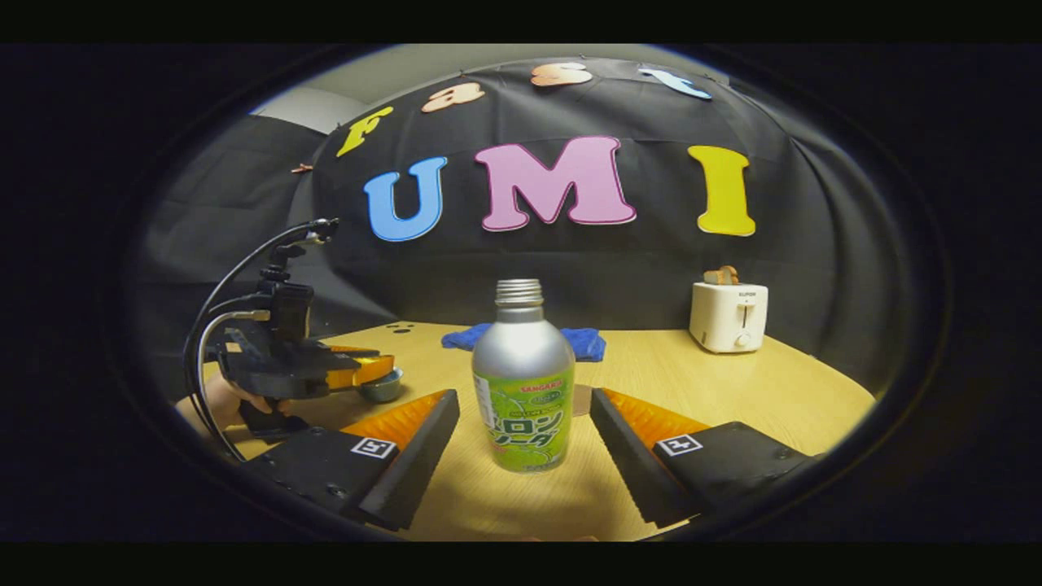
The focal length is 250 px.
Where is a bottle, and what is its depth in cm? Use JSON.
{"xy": [523, 363], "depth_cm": 13.4}
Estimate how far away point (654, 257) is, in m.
0.51
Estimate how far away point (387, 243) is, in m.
0.66
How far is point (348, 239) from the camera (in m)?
0.58
